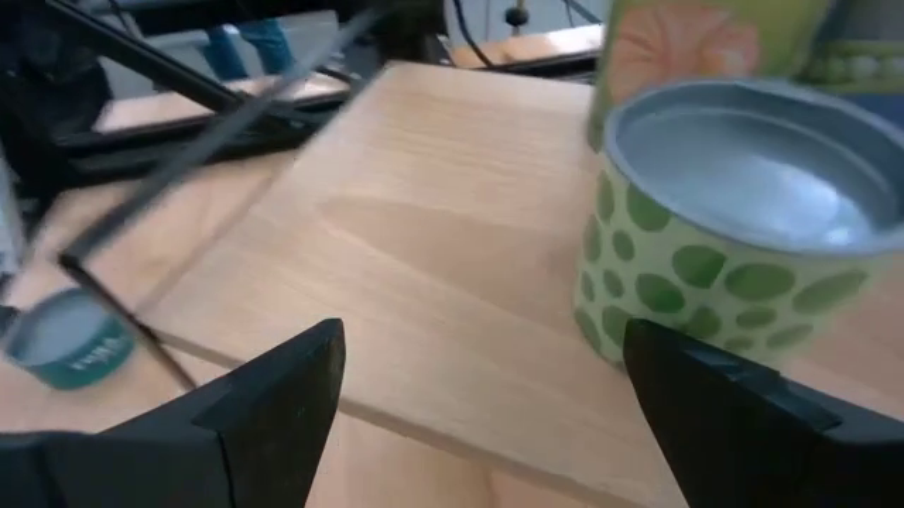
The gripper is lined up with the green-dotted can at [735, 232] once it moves 42 millimeters right and 31 millimeters up.
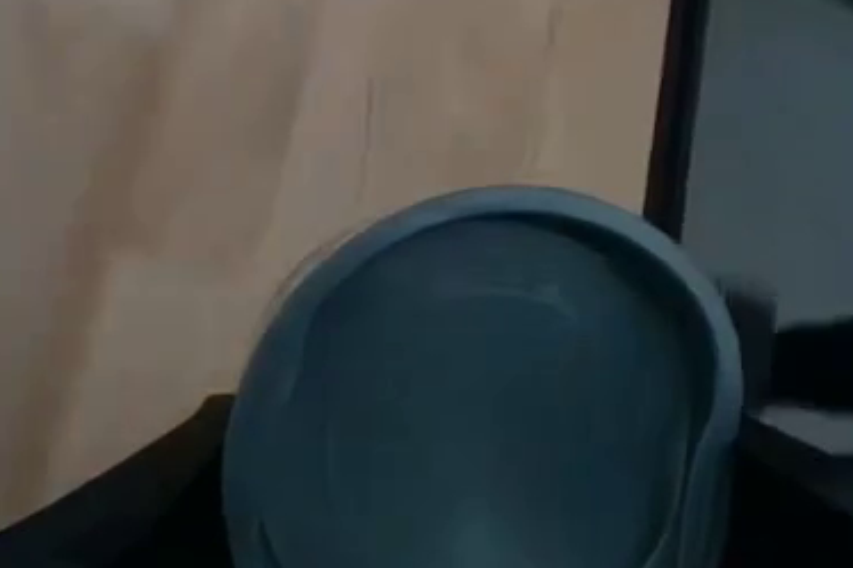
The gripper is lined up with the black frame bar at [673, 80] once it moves 104 millimeters right and 40 millimeters up.
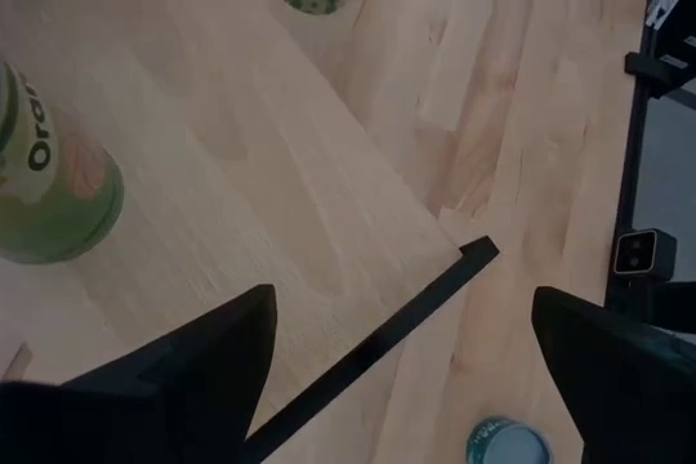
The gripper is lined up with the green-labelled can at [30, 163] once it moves 120 millimeters left and 32 millimeters up.
